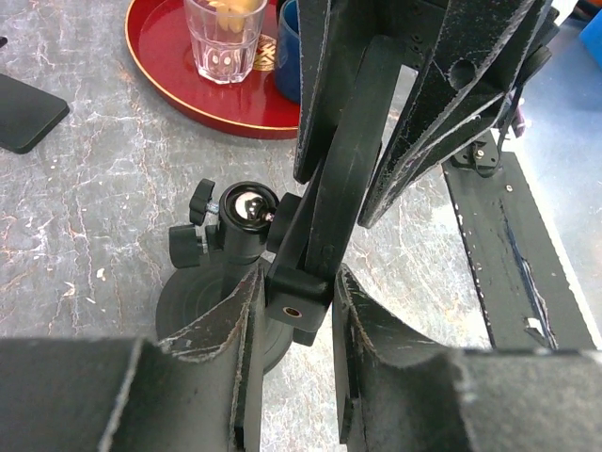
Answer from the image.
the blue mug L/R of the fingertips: Left
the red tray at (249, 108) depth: 416 mm
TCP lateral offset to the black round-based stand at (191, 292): 90 mm left
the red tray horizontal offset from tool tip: 62 mm left
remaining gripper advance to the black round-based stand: 66 mm
